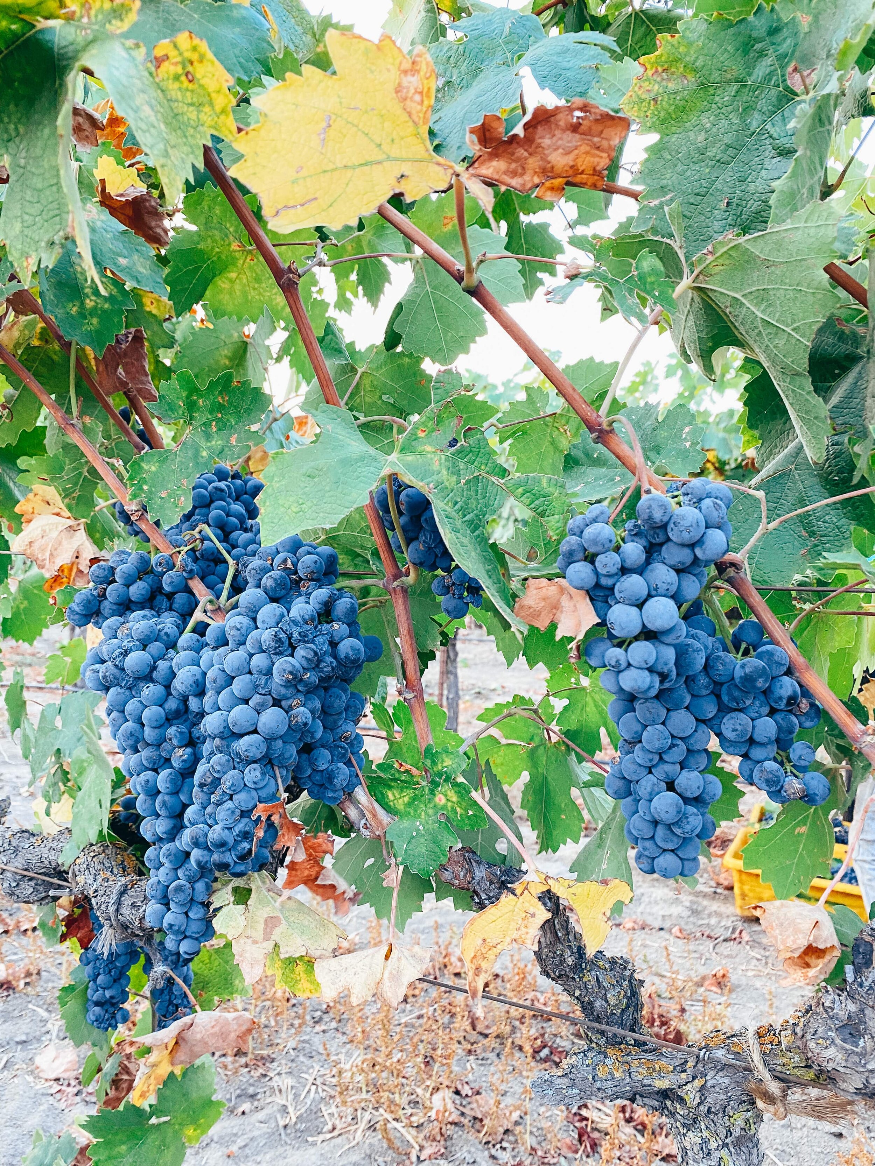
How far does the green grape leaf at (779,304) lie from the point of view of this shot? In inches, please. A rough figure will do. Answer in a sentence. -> I'd estimate 16 inches.
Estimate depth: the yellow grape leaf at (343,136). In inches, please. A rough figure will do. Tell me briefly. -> 13 inches.
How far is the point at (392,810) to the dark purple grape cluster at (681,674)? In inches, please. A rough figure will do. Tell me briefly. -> Close to 6 inches.
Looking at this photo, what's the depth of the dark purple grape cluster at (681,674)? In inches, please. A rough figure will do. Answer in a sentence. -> It's about 16 inches away.
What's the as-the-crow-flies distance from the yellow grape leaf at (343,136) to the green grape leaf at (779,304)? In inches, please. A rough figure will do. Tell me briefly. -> Roughly 8 inches in a straight line.
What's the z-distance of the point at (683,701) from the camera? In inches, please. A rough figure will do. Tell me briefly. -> Looks like 16 inches.
